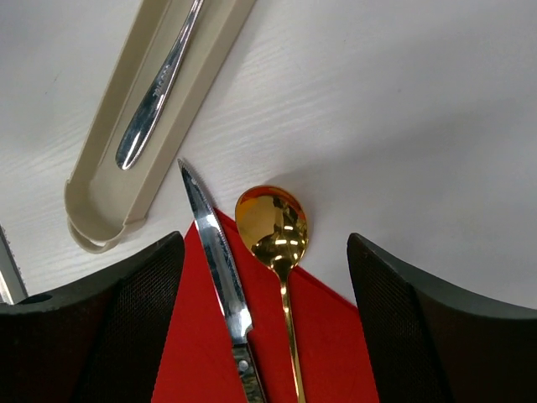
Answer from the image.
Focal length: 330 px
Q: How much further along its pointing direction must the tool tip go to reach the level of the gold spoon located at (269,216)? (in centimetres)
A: The gold spoon located at (269,216) is 2.0 centimetres ahead.
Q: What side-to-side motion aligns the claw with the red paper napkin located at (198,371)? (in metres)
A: It's 0.045 metres to the left.
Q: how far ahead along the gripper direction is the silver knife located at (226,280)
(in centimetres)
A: 0.8 centimetres or so.
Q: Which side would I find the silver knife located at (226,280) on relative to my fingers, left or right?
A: Hmm, left.
